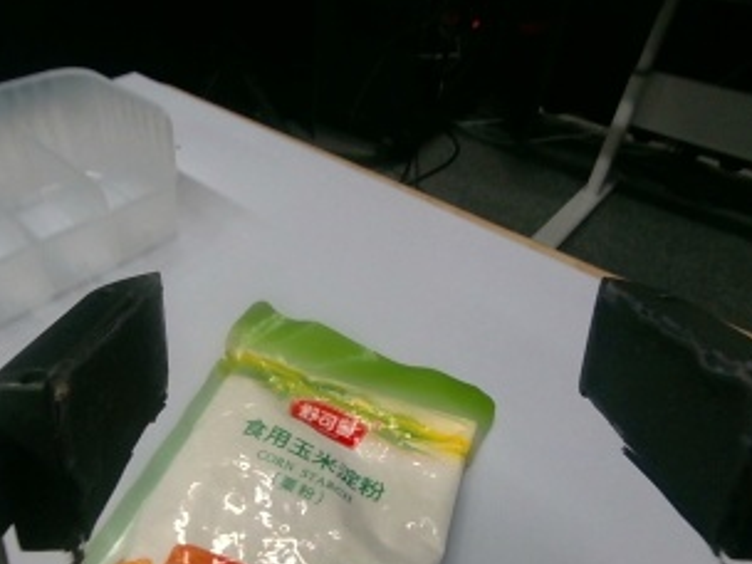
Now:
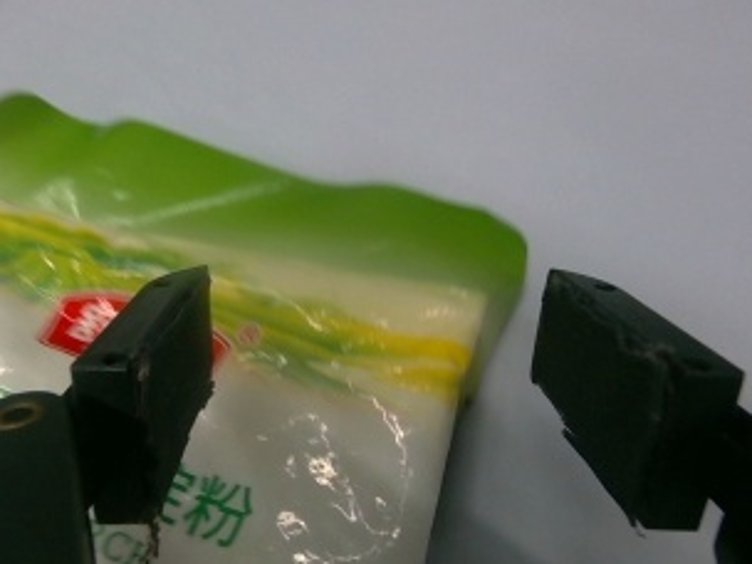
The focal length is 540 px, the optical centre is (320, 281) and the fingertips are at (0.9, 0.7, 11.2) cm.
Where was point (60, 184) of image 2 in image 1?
[279, 346]
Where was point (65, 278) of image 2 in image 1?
[293, 390]
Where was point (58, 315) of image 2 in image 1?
[296, 406]
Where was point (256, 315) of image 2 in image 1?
[379, 417]
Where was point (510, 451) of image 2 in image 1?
[482, 513]
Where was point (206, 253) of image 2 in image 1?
[353, 389]
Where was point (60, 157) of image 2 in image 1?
[278, 333]
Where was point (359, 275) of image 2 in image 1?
[421, 406]
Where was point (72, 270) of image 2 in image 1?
[296, 387]
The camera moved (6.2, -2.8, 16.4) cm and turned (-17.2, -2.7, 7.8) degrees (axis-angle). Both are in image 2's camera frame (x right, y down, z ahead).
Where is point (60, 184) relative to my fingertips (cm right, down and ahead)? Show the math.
Same point in image 1: (279, 346)
Lens distortion: small
Without the rotation = (279, 346) rotated by (17.2, 2.7, -7.8) degrees = (303, 186)
Parallax in x = 303 - 60 = 243 px
Pixels from centre = 303 - 320 = -17 px
Depth = (focal length * move right - pixels from centre * move ahead) / parallax = (540 * 6.2 - (-17) * 16.4) / 243 = (3348 - (-278.8)) / 243 = 3626.8 / 243 = 14.9 cm
Right of the camera = (x - centre x) * depth / focal length = (60 - 320) * 14.9 / 540 = -7.2 cm
Down from the camera = (y - centre y) * depth / focal length = (184 - 281) * 14.9 / 540 = -2.7 cm
From the fingertips = (right, down, depth) - fingertips = (-7.2, -2.7, 14.9) - (0.9, 0.7, 11.2) = (-8.1, -3.4, 3.7) cm
Between the fingers? no
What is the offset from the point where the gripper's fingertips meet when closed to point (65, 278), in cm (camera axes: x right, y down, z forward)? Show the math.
Same point in image 1: (293, 390)
Lens distortion: small
Without the rotation = (293, 390) rotated by (17.2, 2.7, -7.8) degrees = (323, 228)
Parallax in x = 323 - 65 = 258 px
Pixels from centre = 323 - 320 = 3 px
Depth = (focal length * move right - pixels from centre * move ahead) / parallax = (540 * 6.2 - 3 * 16.4) / 258 = (3348 - 49.2) / 258 = 3298.8 / 258 = 12.8 cm
Right of the camera = (x - centre x) * depth / focal length = (65 - 320) * 12.8 / 540 = -6.0 cm
Down from the camera = (y - centre y) * depth / focal length = (278 - 281) * 12.8 / 540 = -0.1 cm
From the fingertips = (right, down, depth) - fingertips = (-6.0, -0.1, 12.8) - (0.9, 0.7, 11.2) = (-6.9, -0.8, 1.6) cm
Between the fingers? no
